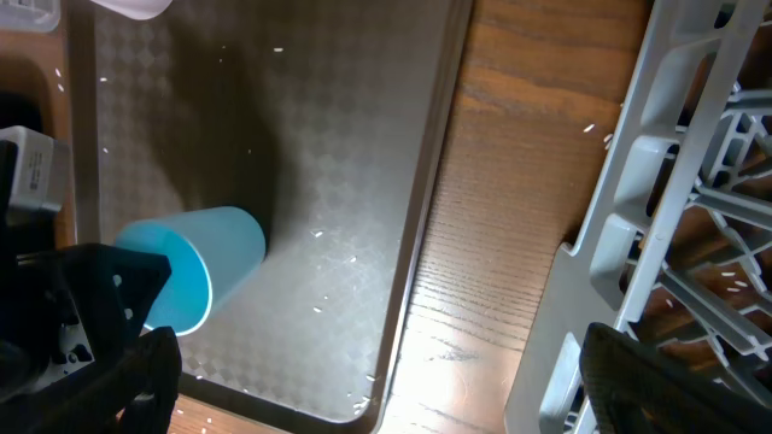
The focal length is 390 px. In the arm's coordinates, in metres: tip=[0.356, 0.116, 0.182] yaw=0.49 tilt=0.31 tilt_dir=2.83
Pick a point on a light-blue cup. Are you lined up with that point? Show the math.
Light-blue cup: pixel (210, 240)
Spot straight below the gripper: (442, 209)
Offset right in the image ≈ -0.141 m
Offset up in the image ≈ -0.013 m
Image right, in the arm's axes = (cos(yaw), sin(yaw)) = (cos(0.49), sin(0.49)) = (0.882, 0.471)
Image up, in the arm's axes = (-sin(yaw), cos(yaw)) = (-0.471, 0.882)
Move = offset right × image right + offset up × image up = -0.141 × (0.882, 0.471) + (-0.013) × (-0.471, 0.882) = (-0.118, -0.078) m
Goal = tip + move = (0.356, 0.116) + (-0.118, -0.078) = (0.238, 0.038) m
Distance to move = √((-0.118)² + (-0.078)²) = 0.141 m
Lined up (within 0.02 m)? 0.141 ≥ 0.02, so no
